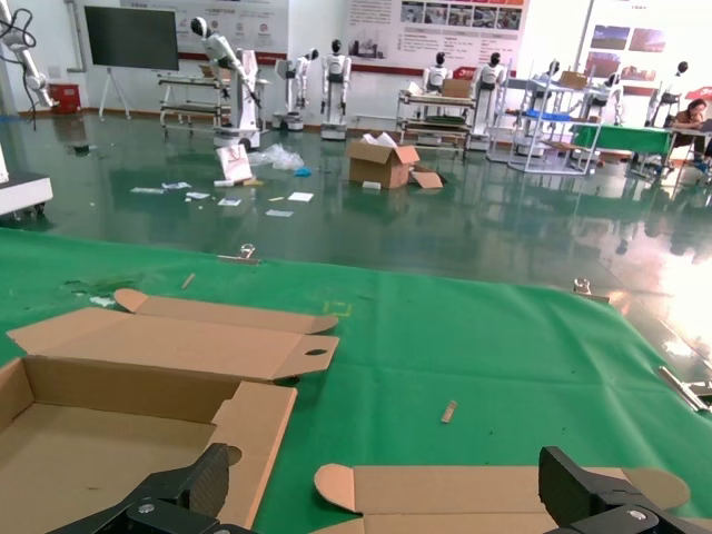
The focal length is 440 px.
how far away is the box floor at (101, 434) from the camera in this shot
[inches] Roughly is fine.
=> 15 in
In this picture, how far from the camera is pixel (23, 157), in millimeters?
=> 4054 mm
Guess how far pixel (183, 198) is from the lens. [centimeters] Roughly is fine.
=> 345 cm
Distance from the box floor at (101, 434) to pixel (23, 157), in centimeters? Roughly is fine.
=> 484 cm
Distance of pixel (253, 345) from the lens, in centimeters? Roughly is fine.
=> 51 cm
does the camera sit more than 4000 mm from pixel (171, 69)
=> Yes
